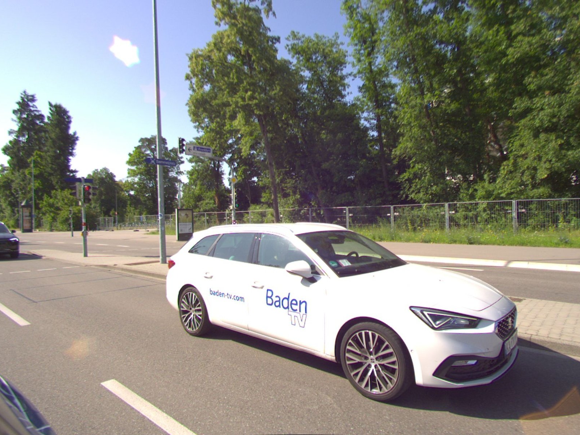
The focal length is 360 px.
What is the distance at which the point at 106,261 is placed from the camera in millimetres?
14485

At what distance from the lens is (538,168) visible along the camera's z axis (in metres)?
18.8

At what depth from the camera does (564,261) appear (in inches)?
435

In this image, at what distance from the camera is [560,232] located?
15.2 meters

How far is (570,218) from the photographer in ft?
62.4

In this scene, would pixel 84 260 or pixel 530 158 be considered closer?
pixel 84 260

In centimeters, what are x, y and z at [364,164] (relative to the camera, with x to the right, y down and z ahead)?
(543, -376, 2602)

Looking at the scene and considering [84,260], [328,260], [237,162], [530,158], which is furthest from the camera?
[237,162]

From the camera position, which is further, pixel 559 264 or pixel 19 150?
pixel 19 150

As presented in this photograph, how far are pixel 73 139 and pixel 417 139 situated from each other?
7308cm

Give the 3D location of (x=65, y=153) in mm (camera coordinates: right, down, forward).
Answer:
(-44413, -12395, 73015)

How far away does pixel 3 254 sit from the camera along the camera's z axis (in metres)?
17.3

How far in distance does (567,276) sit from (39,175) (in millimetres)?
87768

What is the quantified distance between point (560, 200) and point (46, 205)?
72.3 meters

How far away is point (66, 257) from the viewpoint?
1709cm

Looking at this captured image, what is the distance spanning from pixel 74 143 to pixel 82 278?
74.5m

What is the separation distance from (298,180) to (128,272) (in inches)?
816

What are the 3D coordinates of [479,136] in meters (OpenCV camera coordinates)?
(12.27, -5.11, 23.01)

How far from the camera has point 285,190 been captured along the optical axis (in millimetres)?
32823

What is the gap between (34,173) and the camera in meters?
74.3

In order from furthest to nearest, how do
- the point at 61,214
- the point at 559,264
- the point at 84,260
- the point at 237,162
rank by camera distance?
1. the point at 61,214
2. the point at 237,162
3. the point at 84,260
4. the point at 559,264

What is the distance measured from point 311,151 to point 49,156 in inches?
2464

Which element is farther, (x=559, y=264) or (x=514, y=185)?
(x=514, y=185)
